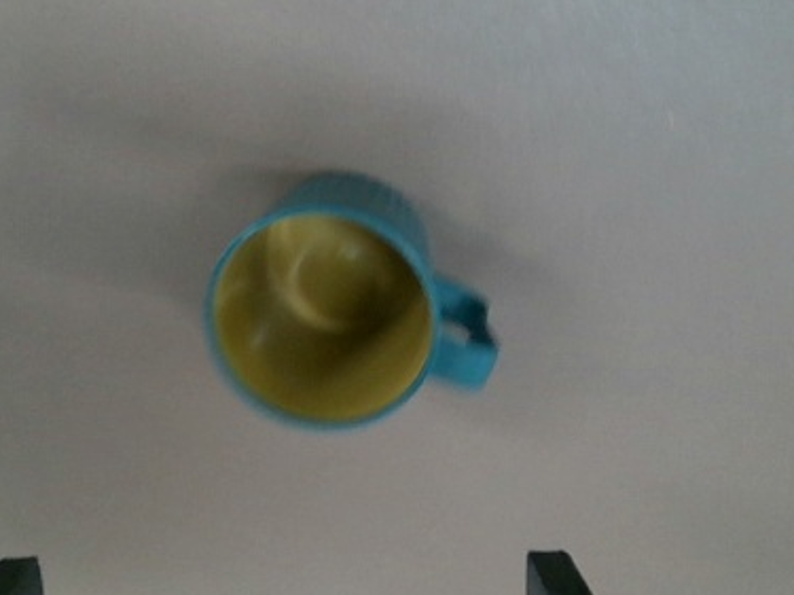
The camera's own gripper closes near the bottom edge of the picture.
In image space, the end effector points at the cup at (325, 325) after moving up.
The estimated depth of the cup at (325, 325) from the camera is 36 centimeters.
